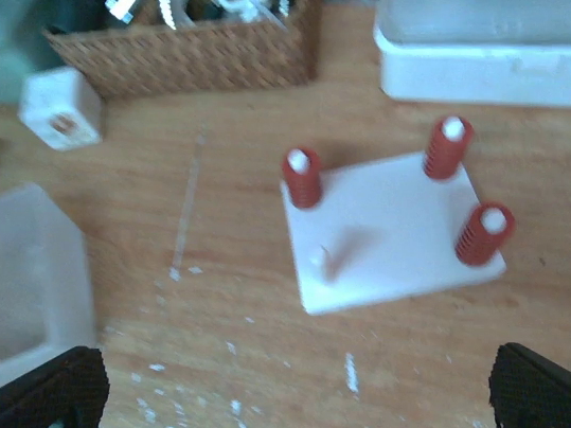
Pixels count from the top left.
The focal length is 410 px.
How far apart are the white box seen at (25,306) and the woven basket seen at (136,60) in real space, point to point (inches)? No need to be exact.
Just about 10 in.
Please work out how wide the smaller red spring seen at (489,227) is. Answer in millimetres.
Probably around 28 mm.
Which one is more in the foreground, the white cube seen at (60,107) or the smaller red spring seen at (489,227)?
That's the smaller red spring.
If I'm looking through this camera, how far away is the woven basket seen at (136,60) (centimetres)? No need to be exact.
Roughly 41 cm.
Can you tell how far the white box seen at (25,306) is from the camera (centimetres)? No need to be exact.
Looks like 37 cm.
